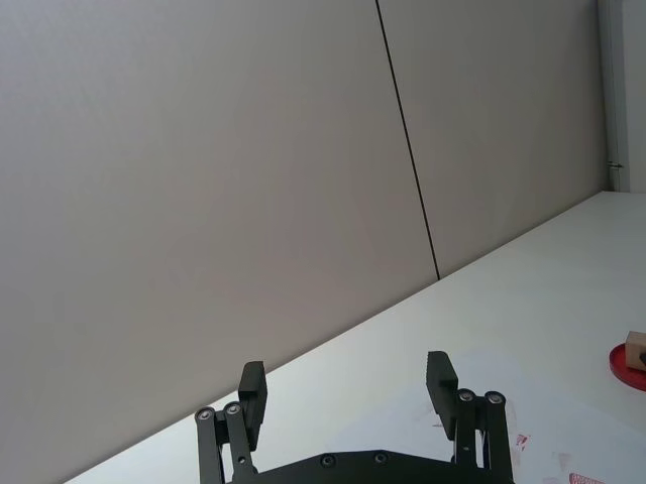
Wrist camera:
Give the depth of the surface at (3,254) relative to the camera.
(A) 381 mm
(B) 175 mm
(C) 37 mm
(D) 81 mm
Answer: A
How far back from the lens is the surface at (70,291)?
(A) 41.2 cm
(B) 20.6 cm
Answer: A
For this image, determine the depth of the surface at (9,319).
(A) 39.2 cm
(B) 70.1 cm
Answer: A
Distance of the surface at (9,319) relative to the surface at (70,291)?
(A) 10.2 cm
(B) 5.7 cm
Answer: B
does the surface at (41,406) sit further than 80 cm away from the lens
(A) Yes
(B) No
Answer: B
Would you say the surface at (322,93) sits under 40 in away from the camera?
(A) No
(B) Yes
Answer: B
